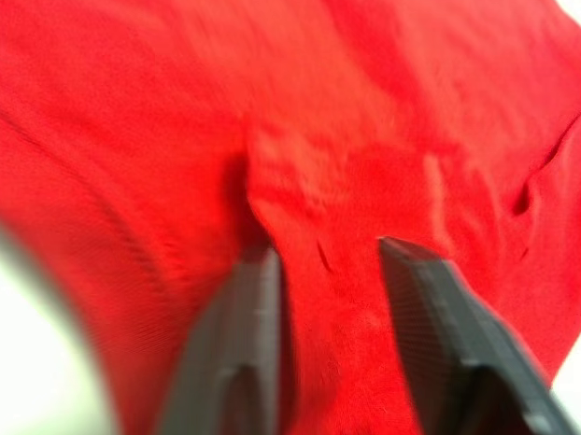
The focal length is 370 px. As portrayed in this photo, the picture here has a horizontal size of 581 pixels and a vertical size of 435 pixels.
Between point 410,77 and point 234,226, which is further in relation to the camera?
point 410,77

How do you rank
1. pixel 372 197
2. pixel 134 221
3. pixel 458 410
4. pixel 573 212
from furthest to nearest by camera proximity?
pixel 573 212 > pixel 372 197 > pixel 134 221 > pixel 458 410

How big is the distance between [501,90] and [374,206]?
0.371 ft

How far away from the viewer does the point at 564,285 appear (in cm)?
16.5

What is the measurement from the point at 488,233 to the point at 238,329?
4.89 inches

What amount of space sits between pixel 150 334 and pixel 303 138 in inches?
2.92

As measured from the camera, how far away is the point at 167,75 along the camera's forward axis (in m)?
0.10

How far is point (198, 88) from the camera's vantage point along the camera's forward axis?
0.355 ft

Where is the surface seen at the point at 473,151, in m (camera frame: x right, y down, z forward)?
(0.079, -0.028, 0.158)

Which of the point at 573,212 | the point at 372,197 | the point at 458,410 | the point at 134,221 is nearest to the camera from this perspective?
the point at 458,410

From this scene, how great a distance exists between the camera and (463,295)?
0.221 feet

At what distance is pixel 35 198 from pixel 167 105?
0.136 feet

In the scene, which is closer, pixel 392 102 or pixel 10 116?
pixel 10 116

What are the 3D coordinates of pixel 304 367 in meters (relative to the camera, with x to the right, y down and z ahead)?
(0.004, 0.037, 0.089)

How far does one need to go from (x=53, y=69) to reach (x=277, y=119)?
0.204 ft

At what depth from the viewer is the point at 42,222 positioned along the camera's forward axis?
0.271 feet

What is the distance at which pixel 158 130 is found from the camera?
0.331ft

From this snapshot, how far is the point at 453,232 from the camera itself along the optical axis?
142mm

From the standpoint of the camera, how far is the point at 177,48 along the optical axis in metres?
0.11

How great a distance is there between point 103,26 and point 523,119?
0.616ft

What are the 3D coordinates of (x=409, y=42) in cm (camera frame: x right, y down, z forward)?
(5.0, -7.4, 15.5)

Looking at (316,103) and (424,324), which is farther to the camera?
(316,103)

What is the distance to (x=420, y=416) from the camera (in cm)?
7.3
